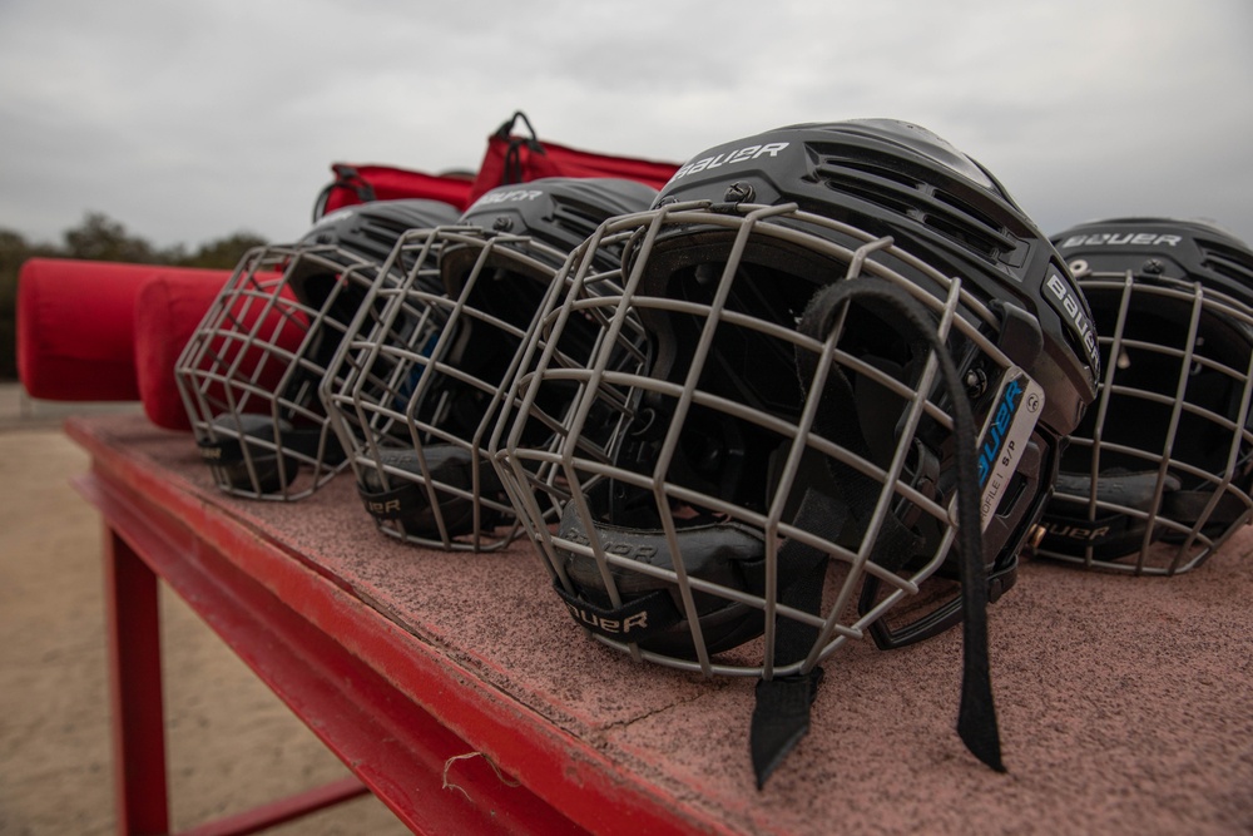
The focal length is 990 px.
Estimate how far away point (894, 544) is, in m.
0.456
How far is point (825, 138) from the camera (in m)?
0.486
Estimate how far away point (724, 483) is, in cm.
62.1
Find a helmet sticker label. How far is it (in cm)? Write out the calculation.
Position in the image: (1006, 436)
Edges: (982, 527), (1025, 372)
Span in pixels = √((1025 − 982)² + (527 − 372)²) = 161 px
Actual span ≈ 7.4 cm
Distance = focal length × actual span ÷ span in pixels = 990 × 7.4 ÷ 161 = 45.5 cm
